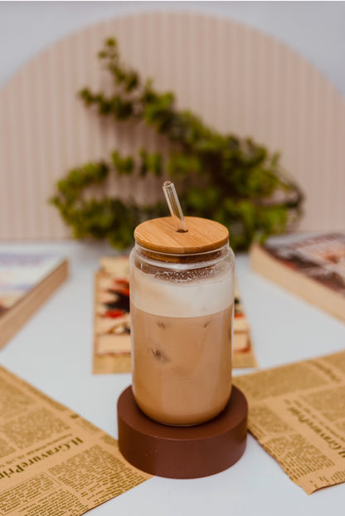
real length of the bamboo lid?
=> About 6.8 centimetres.
Width across the tall clear glass jar, please.
=> About 7.2 centimetres.
Judging by the image, how wide do you think the glass straw is?
=> About 0.8 centimetres.
Figure out the length of the tall clear glass jar.
=> About 15.1 centimetres.
How long is the brown ceramic coaster at its longest point?
=> About 9.4 centimetres.
